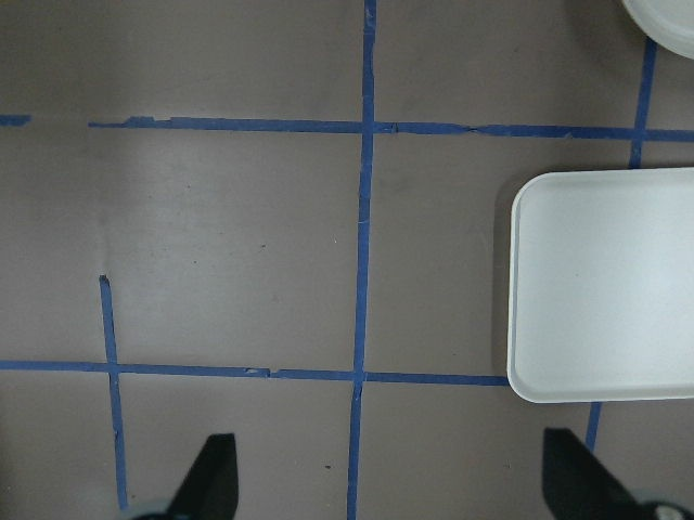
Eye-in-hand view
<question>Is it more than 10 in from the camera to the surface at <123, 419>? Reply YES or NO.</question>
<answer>YES.</answer>
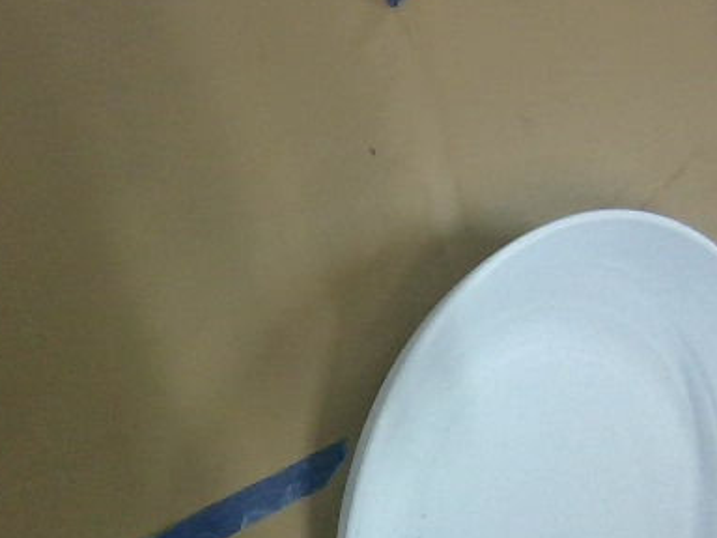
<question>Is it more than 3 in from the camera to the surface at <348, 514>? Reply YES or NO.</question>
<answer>YES.</answer>
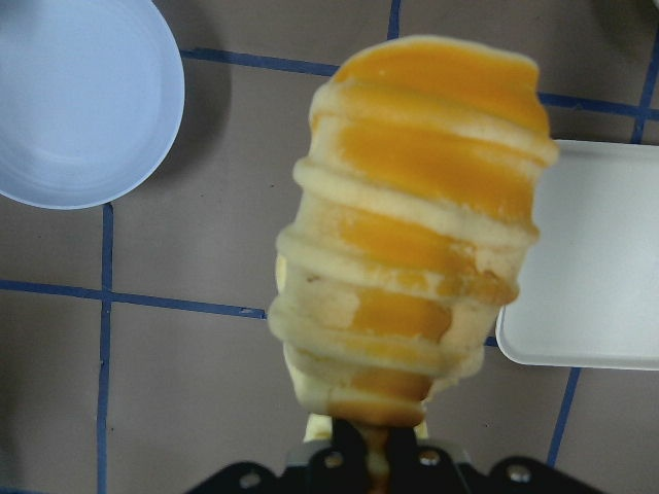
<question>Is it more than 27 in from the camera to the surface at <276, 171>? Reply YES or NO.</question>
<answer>NO.</answer>
